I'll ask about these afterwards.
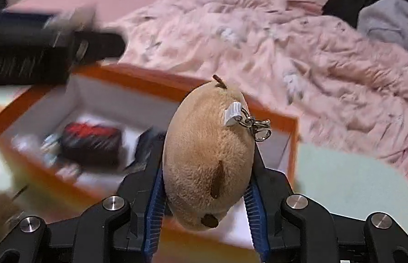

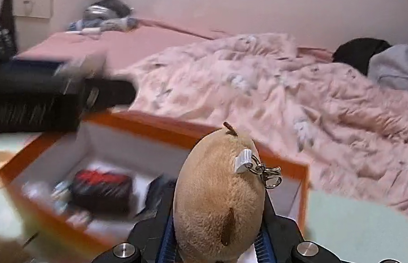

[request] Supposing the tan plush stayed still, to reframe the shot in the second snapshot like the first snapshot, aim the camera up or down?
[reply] down
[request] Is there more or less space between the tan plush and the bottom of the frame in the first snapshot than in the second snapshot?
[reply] more
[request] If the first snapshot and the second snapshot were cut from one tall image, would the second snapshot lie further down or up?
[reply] up
